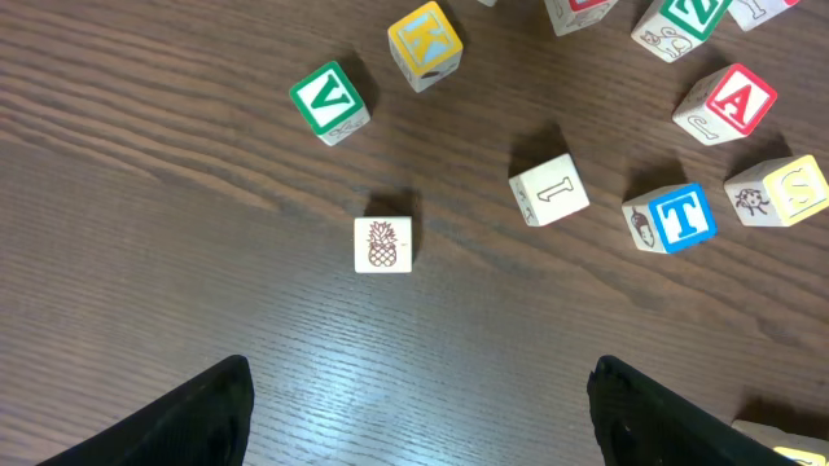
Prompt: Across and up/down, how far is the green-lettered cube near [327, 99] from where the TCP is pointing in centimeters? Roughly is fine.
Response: 5 centimetres to the left, then 4 centimetres up.

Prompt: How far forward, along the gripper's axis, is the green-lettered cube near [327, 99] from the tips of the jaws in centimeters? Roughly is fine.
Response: ~16 centimetres.

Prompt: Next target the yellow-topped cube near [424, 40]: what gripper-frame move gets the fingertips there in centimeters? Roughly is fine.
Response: 0 centimetres to the right, then 7 centimetres up, then 17 centimetres forward.

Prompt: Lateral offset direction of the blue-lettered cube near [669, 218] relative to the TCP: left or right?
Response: Right.

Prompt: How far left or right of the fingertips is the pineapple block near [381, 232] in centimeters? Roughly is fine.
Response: 2 centimetres to the left.

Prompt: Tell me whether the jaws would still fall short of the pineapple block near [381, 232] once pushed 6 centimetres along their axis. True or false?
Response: True.

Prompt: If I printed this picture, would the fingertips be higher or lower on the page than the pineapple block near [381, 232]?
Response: Lower.

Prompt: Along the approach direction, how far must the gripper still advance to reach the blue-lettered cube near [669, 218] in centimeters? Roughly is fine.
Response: ~13 centimetres.

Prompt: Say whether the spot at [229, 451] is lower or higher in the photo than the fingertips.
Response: Lower.

